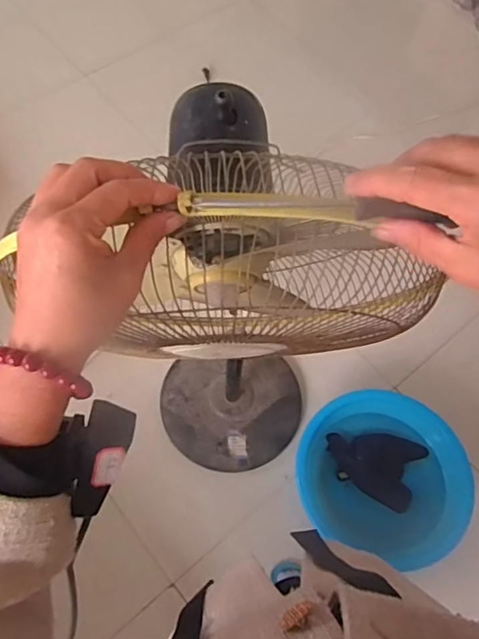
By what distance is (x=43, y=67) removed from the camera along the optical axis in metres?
2.059

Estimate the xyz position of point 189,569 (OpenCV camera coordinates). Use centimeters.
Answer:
(-12.6, 63.2, 134.1)

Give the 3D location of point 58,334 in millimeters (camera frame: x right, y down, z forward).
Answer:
(-98, 8, 287)

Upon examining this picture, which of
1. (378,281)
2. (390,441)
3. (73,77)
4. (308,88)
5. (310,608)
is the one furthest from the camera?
(308,88)

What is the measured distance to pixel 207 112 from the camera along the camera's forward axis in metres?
0.516

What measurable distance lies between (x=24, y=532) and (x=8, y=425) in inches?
2.35

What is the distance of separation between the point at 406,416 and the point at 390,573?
964 millimetres

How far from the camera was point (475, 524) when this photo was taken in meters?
1.387

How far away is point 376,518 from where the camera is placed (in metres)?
1.406

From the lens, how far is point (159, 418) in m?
1.493

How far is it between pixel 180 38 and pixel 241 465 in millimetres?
1681

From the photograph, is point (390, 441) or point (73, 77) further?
point (73, 77)

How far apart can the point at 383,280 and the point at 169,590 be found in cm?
108.7

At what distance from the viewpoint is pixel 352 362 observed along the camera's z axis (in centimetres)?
161.2

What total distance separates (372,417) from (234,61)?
1571mm

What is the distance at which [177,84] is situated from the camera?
85.79 inches

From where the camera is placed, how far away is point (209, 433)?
4.764 feet

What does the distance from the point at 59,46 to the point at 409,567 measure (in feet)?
7.129

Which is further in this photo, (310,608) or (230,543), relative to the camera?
(230,543)

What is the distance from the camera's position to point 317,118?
2280mm

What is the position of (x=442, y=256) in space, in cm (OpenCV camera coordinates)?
(11.3, -3.5, 29.9)

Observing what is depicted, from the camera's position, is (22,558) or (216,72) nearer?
(22,558)

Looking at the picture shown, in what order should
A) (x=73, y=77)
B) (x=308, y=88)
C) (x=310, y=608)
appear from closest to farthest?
1. (x=310, y=608)
2. (x=73, y=77)
3. (x=308, y=88)
